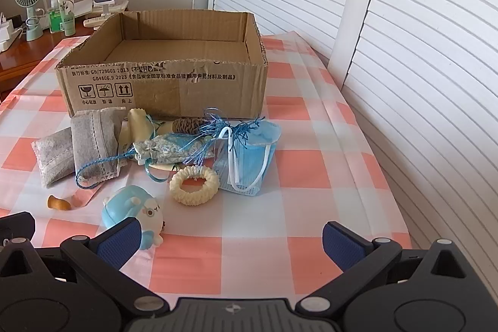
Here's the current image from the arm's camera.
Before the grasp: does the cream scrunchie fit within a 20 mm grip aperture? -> Nope
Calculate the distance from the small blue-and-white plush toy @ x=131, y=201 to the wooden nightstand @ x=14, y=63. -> 690 mm
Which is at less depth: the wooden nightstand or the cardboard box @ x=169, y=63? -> The cardboard box
